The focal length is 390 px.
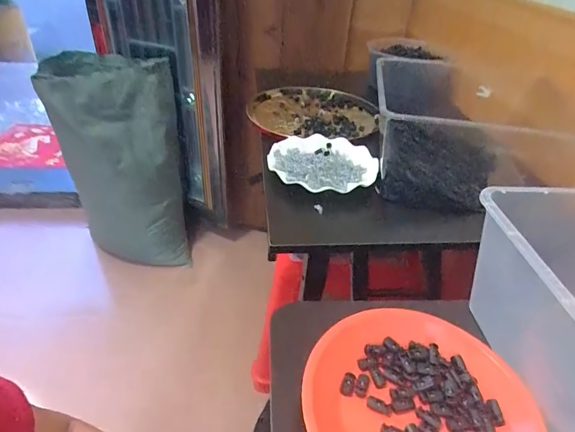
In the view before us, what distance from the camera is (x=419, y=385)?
364 mm

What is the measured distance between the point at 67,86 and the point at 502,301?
3.865 feet

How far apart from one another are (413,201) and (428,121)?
0.151 m

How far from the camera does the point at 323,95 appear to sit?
39.15 inches

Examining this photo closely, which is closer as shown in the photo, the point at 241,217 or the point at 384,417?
the point at 384,417

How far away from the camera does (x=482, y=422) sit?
0.343 metres

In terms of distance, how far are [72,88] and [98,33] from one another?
0.935 ft

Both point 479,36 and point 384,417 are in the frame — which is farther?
point 479,36

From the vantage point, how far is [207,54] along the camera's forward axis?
1.131 meters

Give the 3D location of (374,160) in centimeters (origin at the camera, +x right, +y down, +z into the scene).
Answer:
(15.3, -9.7, 69.7)

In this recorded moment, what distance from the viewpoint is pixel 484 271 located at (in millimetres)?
425

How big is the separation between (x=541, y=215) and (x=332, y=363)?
364 mm

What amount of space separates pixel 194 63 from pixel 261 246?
841 millimetres

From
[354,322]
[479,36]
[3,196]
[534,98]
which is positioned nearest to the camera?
[354,322]

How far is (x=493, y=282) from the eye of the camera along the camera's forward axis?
424 millimetres

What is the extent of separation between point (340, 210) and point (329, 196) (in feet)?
0.144

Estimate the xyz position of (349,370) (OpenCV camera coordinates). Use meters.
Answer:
(0.060, 0.148, 0.379)

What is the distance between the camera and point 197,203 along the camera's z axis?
5.630ft

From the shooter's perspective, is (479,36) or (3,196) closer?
(479,36)

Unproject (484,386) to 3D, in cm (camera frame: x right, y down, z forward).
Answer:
(18.2, 15.8, 36.6)

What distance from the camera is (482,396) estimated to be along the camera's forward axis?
36.2 centimetres

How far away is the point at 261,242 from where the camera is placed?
69.39 inches

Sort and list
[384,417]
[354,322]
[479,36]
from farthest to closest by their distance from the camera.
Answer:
[479,36] > [354,322] > [384,417]
